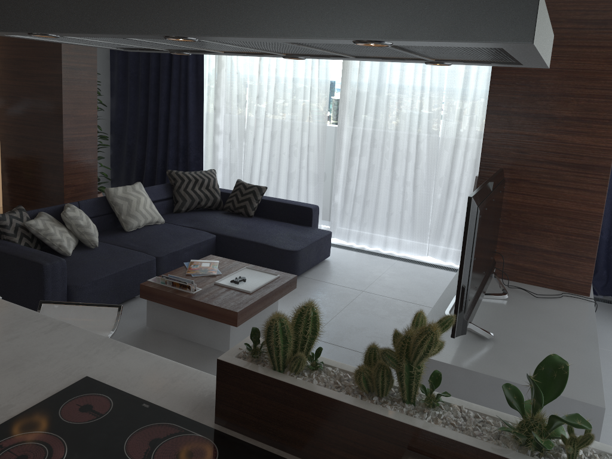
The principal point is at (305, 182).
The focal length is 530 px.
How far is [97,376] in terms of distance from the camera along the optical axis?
68.1 inches

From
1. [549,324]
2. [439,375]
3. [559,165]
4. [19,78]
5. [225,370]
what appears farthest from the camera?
[19,78]

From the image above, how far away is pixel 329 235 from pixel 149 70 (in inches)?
139

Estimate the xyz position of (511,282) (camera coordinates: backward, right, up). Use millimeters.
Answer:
(-3655, 1426, -692)

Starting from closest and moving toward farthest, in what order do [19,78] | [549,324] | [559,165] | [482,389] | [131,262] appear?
[482,389] → [549,324] → [559,165] → [131,262] → [19,78]

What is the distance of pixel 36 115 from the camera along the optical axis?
5.70 meters

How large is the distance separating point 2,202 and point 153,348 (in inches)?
150

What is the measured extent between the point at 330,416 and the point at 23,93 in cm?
563

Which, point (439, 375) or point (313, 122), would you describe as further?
point (313, 122)

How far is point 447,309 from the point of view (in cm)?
307

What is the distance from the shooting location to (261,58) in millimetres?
6253

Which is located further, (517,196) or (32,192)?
(32,192)

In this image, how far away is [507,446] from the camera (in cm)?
122

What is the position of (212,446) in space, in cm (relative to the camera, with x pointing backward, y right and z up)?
(-143, -25, -72)

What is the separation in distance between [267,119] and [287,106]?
316 mm

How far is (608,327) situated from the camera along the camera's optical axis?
4.25 m

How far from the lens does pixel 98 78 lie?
7.16 m

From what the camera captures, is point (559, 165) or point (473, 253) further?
point (559, 165)

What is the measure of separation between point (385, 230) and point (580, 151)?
2.70 metres

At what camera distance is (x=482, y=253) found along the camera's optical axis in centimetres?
282

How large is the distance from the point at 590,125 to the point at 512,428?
2.72m

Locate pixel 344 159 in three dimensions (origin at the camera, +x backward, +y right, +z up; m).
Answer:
(-5.97, 0.44, 0.26)

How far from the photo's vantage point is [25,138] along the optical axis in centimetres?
583
